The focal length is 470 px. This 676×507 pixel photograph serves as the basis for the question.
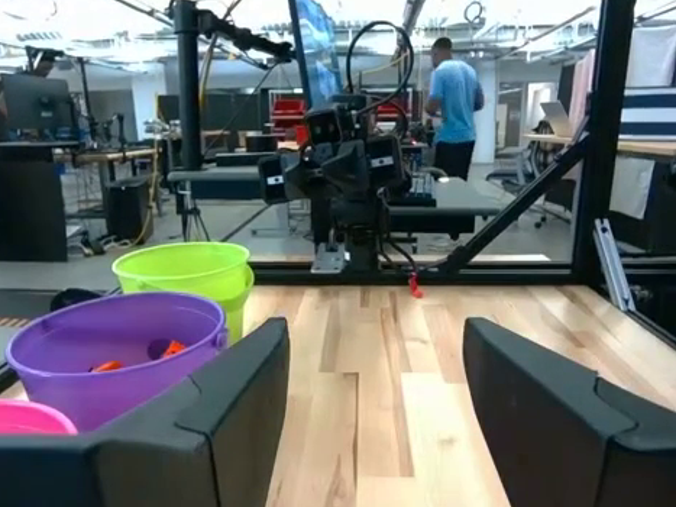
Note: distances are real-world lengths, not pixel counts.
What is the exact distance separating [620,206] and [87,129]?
189.98 inches

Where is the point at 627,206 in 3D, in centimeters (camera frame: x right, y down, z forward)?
(223.2, -36.2, 360.0)

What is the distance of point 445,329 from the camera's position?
59.9cm

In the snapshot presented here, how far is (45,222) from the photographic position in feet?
12.898

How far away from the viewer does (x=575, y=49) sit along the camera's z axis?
470.7 cm

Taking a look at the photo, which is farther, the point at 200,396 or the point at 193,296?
the point at 193,296

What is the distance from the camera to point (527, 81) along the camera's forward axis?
482.2 centimetres

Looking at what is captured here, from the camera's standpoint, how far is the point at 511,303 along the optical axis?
684mm

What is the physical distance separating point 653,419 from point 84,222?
5.376 m

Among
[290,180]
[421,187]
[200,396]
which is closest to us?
[200,396]

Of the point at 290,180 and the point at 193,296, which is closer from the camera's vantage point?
the point at 193,296

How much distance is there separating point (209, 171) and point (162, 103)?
417.6 centimetres

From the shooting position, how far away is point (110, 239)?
445.6 cm

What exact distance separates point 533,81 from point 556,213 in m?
1.379

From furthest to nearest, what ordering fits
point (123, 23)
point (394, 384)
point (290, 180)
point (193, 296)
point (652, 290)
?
point (123, 23)
point (652, 290)
point (290, 180)
point (394, 384)
point (193, 296)

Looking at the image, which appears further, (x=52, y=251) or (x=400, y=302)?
(x=52, y=251)

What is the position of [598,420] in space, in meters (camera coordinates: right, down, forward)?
(0.034, 0.022, 0.061)

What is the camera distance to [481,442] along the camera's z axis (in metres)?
0.386

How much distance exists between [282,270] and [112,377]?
0.526 meters

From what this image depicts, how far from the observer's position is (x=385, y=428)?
0.408 metres

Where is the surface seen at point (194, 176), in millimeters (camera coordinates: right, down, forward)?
(-342, -184, 1115)

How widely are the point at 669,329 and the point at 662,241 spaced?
3.125 m

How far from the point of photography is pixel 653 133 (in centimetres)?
237.7
